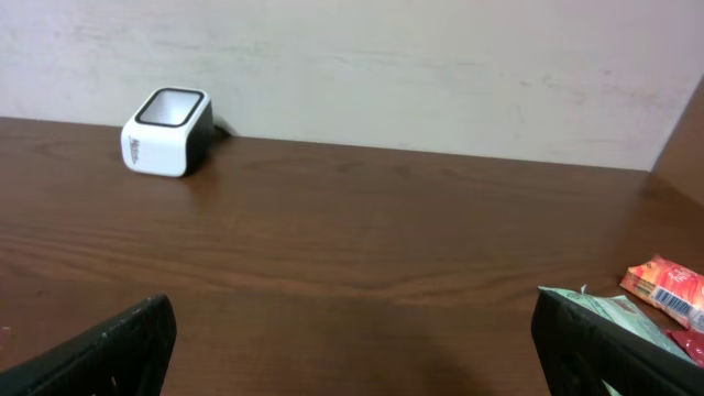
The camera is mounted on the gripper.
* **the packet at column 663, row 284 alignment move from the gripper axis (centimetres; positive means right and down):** (30.0, 14.6)
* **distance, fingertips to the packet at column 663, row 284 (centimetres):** 39.0
